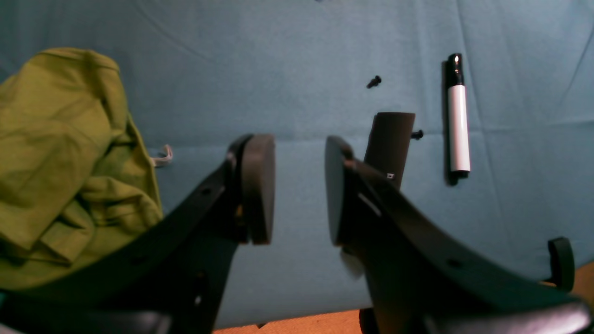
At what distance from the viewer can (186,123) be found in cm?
24.4

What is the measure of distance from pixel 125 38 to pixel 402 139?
29.2cm

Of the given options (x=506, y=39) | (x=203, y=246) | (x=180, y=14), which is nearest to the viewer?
(x=203, y=246)

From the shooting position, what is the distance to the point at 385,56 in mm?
292

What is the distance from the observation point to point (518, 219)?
0.277m

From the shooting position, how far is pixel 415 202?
10.38 inches

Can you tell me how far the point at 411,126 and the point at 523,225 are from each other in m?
0.174

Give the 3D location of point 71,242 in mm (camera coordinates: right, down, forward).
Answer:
(-176, 58, 196)

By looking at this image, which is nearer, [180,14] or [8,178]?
[8,178]

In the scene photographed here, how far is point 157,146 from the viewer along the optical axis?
9.30 inches

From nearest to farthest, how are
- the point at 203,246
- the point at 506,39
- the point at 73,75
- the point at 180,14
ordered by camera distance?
the point at 203,246 → the point at 73,75 → the point at 180,14 → the point at 506,39

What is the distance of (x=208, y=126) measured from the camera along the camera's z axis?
247 millimetres

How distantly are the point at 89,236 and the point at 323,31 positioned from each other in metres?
0.299

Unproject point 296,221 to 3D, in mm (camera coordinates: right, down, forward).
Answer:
(-1, 51, 243)

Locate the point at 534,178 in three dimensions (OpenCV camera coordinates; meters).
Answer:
(0.273, 0.013, 0.289)

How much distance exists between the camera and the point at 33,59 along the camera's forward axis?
205 millimetres

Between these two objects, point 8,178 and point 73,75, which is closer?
point 8,178

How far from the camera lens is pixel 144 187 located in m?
0.223

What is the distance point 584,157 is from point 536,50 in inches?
5.76

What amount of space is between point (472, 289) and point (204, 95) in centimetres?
25.8

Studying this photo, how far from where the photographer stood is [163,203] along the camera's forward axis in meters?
0.228

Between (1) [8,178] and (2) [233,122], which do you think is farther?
(2) [233,122]

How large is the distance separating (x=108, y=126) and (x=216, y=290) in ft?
0.615
